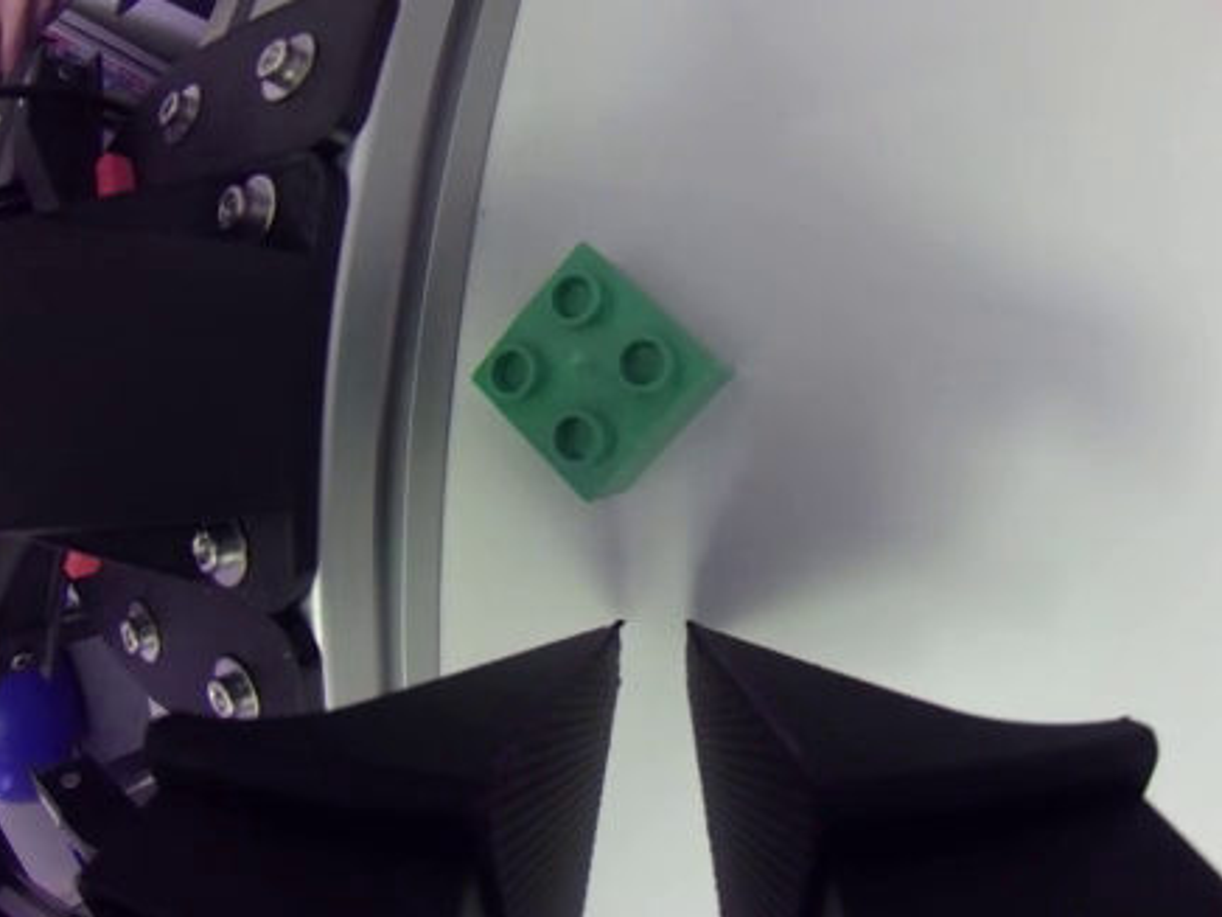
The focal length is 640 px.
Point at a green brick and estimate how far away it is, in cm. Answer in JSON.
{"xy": [598, 368], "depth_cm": 10.3}
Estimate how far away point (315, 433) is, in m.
0.10
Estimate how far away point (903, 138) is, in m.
0.10
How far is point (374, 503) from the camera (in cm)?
11.5
